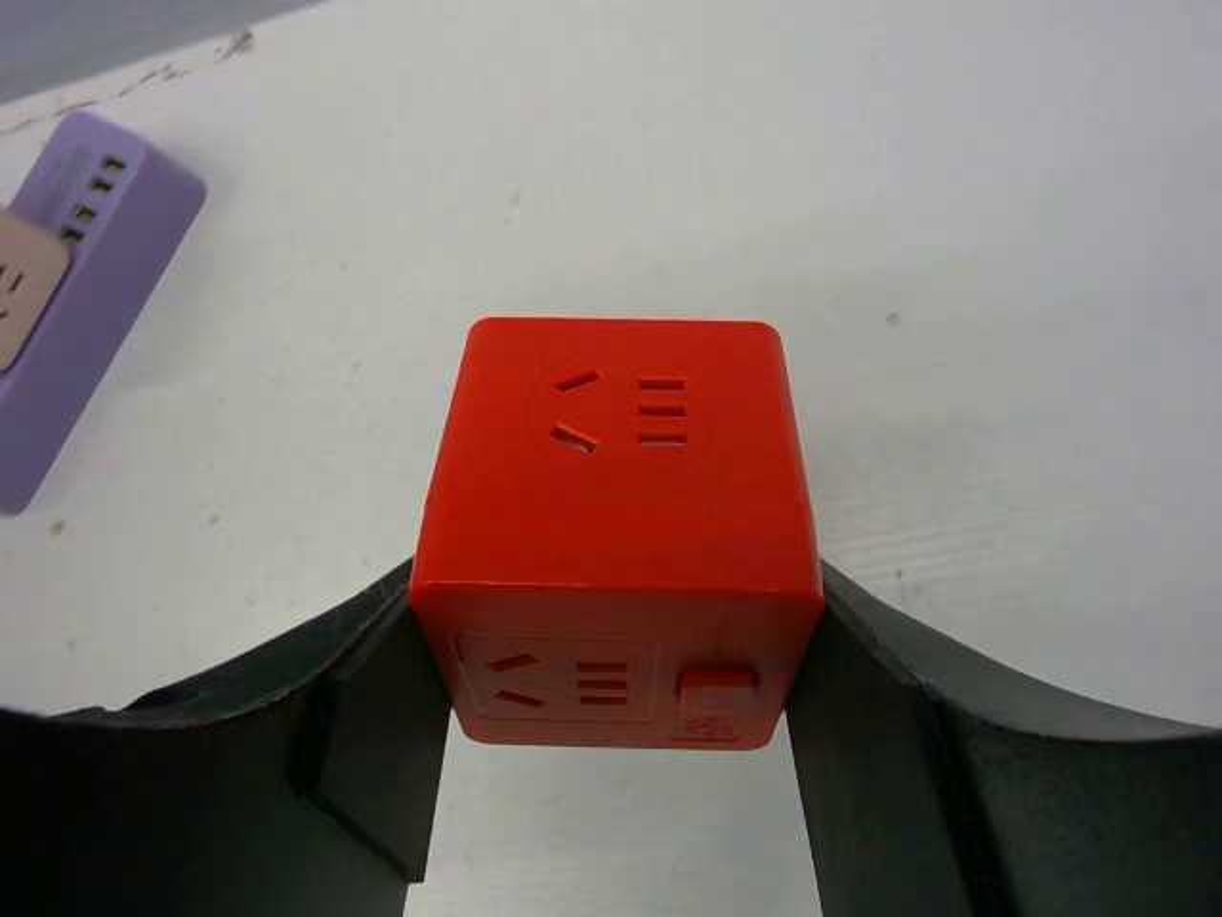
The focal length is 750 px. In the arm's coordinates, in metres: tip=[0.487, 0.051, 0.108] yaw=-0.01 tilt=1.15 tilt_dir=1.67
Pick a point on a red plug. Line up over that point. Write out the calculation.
Red plug: pixel (617, 591)
Where the gripper would land: (619, 560)
Offset right in the picture ≈ 0.010 m
Offset up in the picture ≈ -0.010 m
Picture right, in the arm's axes = (cos(yaw), sin(yaw)) = (cos(-0.01), sin(-0.01)) = (1.000, -0.010)
Picture up, in the arm's axes = (-sin(yaw), cos(yaw)) = (0.010, 1.000)
Move = offset right × picture right + offset up × picture up = 0.010 × (1.000, -0.010) + (-0.010) × (0.010, 1.000) = (0.010, -0.010) m
Target = tip + move = (0.487, 0.051) + (0.010, -0.010) = (0.497, 0.041) m
Length of the move = √(0.010² + (-0.010)²) = 0.014 m
Lined up already (within 0.02 m)? 0.014 < 0.02, so yes
